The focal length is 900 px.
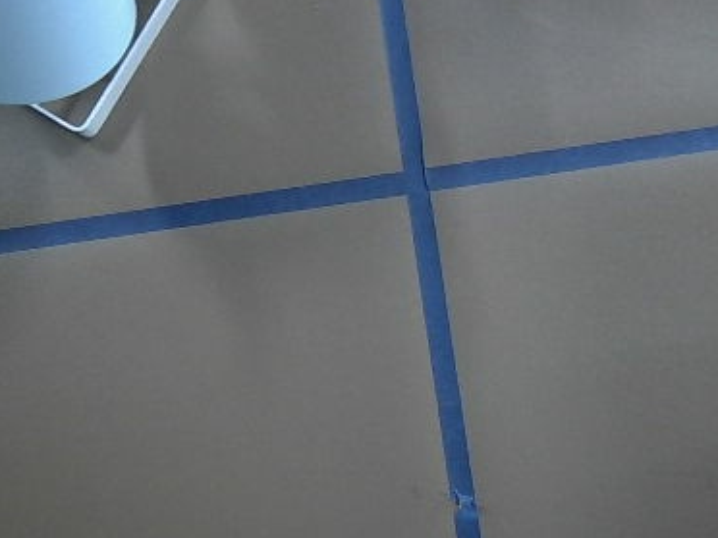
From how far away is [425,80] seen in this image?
14.61 inches

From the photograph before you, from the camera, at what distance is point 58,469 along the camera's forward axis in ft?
1.181

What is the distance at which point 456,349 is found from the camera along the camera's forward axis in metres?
0.365

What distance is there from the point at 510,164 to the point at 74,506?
8.87 inches

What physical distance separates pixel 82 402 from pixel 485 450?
16.5cm

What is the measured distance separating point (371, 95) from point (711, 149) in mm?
140

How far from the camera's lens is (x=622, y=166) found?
370 mm

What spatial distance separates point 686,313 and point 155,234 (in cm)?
21.8

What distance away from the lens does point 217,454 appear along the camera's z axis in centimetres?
36.1

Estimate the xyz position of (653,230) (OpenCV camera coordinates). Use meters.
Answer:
(0.119, -0.016, 0.368)

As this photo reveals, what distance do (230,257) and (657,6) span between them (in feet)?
0.666

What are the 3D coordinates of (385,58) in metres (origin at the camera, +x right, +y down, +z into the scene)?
(0.011, -0.087, 0.371)

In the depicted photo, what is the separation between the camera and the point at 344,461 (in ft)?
1.187

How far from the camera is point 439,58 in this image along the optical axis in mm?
372

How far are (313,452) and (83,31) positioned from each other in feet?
0.607

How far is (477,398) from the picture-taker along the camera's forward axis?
36.4cm

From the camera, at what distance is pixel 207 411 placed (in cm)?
36.2

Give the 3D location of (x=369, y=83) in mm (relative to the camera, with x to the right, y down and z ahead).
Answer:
(4, -76, 371)
